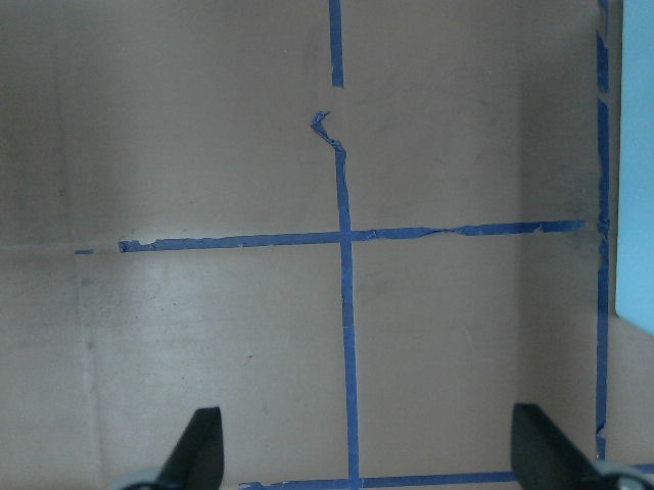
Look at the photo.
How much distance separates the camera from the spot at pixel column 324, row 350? about 0.447 m
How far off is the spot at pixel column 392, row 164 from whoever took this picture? about 0.431 m
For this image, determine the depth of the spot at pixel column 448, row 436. about 0.455 m
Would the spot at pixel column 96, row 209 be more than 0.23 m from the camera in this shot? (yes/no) yes
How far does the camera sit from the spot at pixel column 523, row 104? about 0.426 m
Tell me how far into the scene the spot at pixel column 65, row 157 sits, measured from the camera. about 0.430 m
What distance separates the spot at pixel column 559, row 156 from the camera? about 0.431 m
